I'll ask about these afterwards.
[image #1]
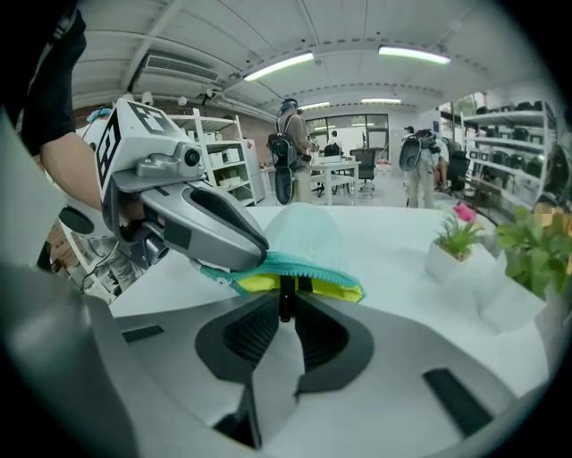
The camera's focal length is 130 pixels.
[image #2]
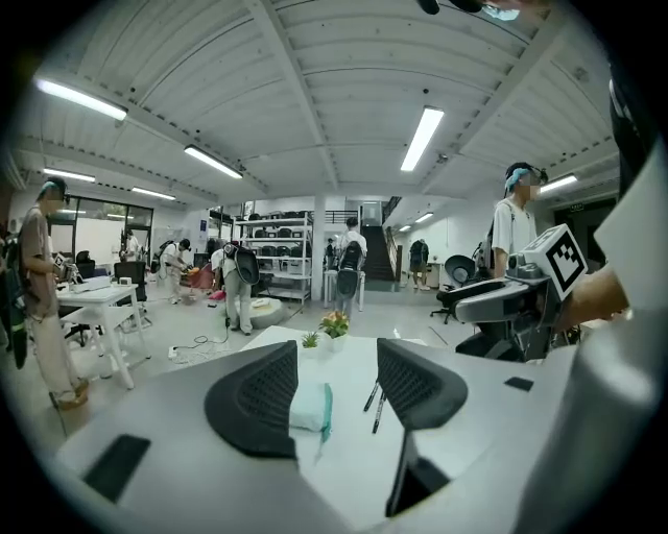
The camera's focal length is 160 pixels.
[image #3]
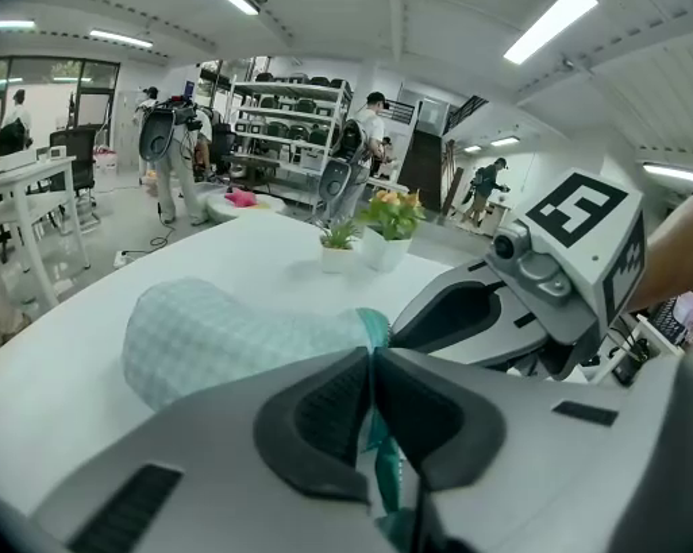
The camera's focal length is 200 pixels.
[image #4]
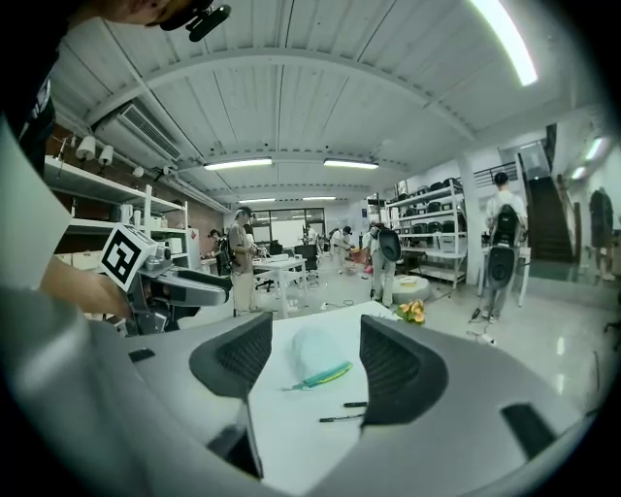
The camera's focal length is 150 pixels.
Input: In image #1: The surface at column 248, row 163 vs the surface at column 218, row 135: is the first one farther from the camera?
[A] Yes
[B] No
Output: [A]
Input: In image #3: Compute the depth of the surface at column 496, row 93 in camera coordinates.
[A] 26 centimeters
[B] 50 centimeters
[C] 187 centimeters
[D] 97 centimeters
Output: [C]
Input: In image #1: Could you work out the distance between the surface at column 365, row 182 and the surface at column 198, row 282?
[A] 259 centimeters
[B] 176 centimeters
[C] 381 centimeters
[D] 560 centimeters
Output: [C]
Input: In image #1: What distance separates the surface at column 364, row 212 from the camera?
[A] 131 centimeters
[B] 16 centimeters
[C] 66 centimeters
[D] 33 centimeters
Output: [D]
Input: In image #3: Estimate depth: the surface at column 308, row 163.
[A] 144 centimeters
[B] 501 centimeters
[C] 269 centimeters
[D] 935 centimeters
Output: [C]
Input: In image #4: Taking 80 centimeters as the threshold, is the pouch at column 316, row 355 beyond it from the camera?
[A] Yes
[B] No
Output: [B]
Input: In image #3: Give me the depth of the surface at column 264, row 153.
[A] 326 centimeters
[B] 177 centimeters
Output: [A]
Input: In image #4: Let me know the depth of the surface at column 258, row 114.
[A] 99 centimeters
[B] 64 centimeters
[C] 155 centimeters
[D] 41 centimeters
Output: [C]
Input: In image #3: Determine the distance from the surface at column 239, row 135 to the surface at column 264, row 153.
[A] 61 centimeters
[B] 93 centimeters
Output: [A]
